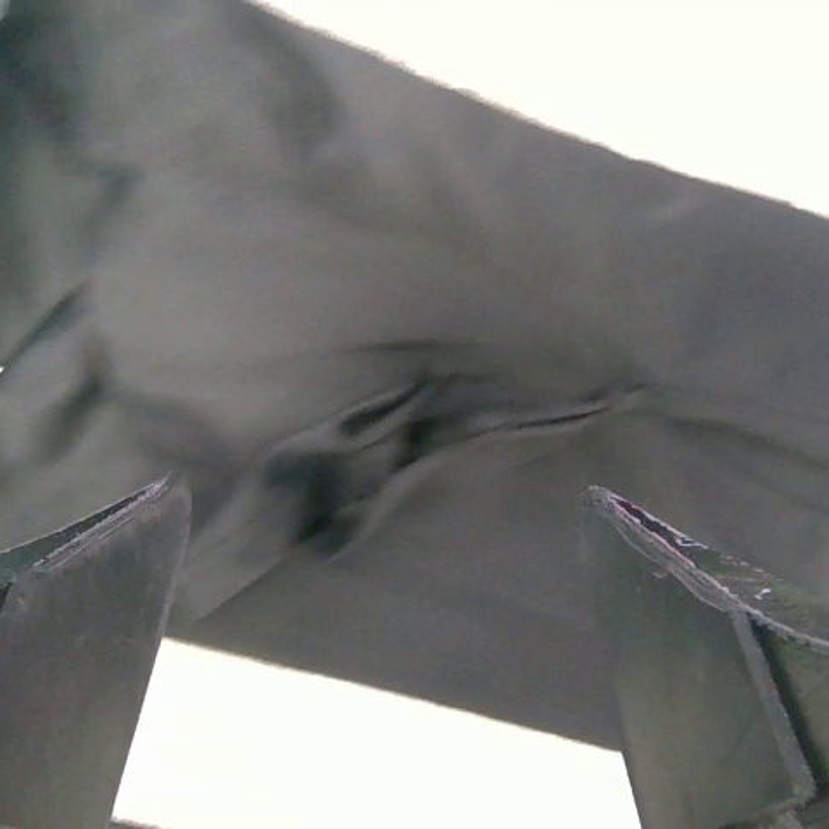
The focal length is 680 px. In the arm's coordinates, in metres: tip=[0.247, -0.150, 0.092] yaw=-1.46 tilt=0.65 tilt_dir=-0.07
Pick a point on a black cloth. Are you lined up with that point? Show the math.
Black cloth: pixel (275, 268)
Going straight down, the gripper lands at: (360, 412)
Gap right in the picture ≈ -0.027 m
Gap up in the picture ≈ 0.047 m
Picture right, in the arm's axes = (cos(yaw), sin(yaw)) = (cos(-1.46), sin(-1.46)) = (0.111, -0.994)
Picture up, in the arm's axes = (-sin(yaw), cos(yaw)) = (0.994, 0.111)
Move = gap right × picture right + gap up × picture up = -0.027 × (0.111, -0.994) + 0.047 × (0.994, 0.111) = (0.044, 0.032) m
New position = tip + move = (0.247, -0.150) + (0.044, 0.032) = (0.291, -0.118) m
Length of the move = √(0.044² + 0.032²) = 0.054 m
Lined up (within 0.02 m)? 0.054 ≥ 0.02, so no
